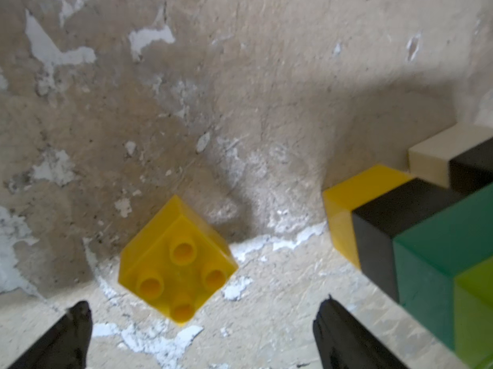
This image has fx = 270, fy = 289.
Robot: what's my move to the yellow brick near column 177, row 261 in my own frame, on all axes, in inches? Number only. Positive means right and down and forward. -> (-0.4, -0.8, 0.2)
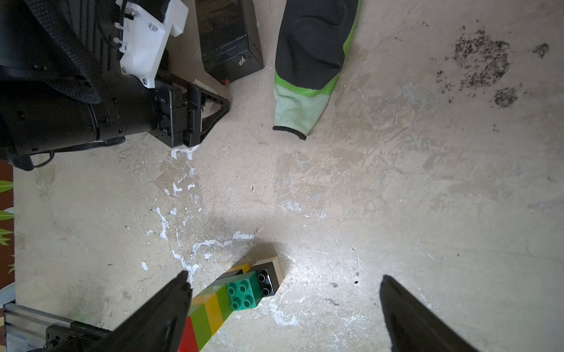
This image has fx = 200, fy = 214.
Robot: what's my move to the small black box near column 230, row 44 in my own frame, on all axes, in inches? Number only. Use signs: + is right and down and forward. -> (-2.6, -4.5, 9.0)
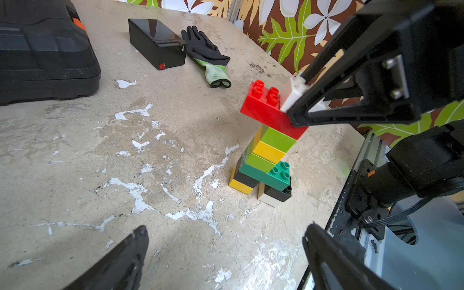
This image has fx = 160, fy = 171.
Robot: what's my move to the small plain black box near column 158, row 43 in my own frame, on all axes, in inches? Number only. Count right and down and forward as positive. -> (-5.3, -4.1, 11.4)
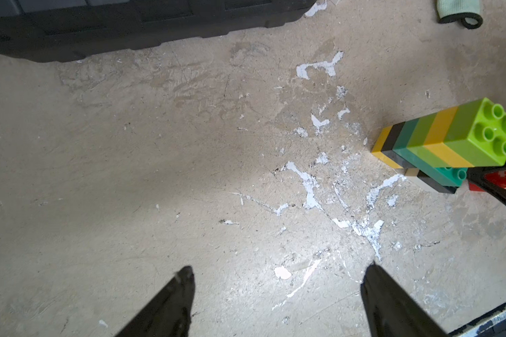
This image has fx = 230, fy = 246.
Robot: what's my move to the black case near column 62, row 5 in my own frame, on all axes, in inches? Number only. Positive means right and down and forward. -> (-5.9, -4.0, 4.6)
